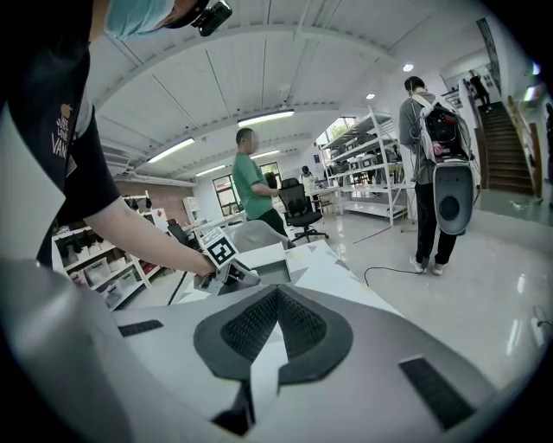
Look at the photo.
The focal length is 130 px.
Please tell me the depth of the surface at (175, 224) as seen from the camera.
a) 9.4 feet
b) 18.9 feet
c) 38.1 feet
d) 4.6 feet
a
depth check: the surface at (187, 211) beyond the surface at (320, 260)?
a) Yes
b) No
a
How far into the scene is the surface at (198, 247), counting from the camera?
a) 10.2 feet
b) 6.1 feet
a
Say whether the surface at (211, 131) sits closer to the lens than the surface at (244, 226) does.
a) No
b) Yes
a
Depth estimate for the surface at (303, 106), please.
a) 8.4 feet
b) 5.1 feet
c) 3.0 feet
a
